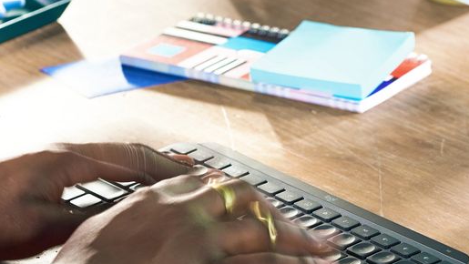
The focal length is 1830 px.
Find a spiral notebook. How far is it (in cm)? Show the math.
Location: (239, 56)
Edges: (127, 52), (427, 76)
Size in the image = sqrt((427 - 127)**2 + (76 - 52)**2) = 301 px
Physical size ~ 23.9 cm
Distance from the camera = focal length * physical size / size in the image = 1830 * 23.9 / 301 = 145.3 cm
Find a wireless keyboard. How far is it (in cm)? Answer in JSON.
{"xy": [352, 228], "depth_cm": 117.8}
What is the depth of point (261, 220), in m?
1.14
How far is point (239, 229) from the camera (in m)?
1.13
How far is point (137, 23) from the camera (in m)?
1.54
